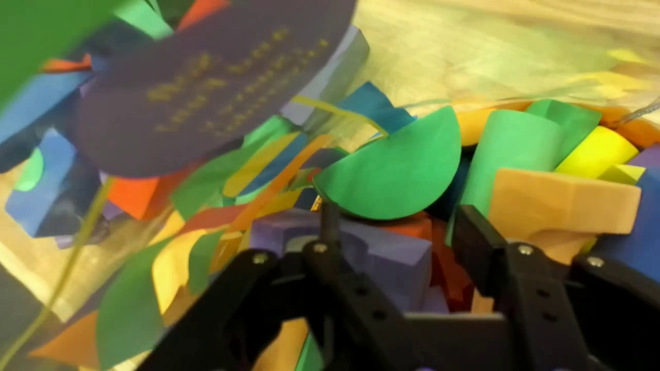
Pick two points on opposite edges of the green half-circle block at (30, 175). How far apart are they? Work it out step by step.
Physical size ≈ 3.2 cm
Opposite edges: (22, 191), (42, 154)
Size in pixels = sqrt((42 - 22)^2 + (191 - 154)^2) = 42 px
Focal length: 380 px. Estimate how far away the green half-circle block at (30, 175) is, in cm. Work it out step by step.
Depth = focal length * physical size / size in pixels = 380 * 3.2 / 42 = 29.0 cm
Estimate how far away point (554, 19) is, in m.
0.249
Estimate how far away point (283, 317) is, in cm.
11.6
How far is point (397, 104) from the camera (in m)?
0.278
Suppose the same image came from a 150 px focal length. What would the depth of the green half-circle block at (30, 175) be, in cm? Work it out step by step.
Depth = focal length * physical size / size in pixels = 150 * 3.2 / 42 = 11.4 cm
